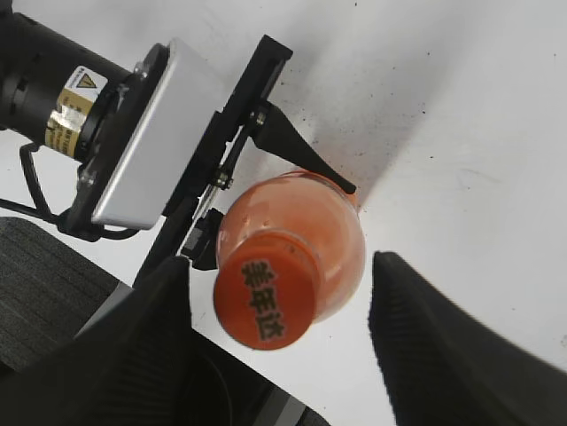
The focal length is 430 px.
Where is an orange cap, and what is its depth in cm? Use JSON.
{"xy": [267, 284], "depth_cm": 11.6}
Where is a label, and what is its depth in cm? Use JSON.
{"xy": [83, 88], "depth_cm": 21.0}
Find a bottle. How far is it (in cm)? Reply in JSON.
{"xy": [290, 243], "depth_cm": 12.3}
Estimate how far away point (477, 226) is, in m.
0.34
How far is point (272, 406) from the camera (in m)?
0.75
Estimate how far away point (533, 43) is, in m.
0.33
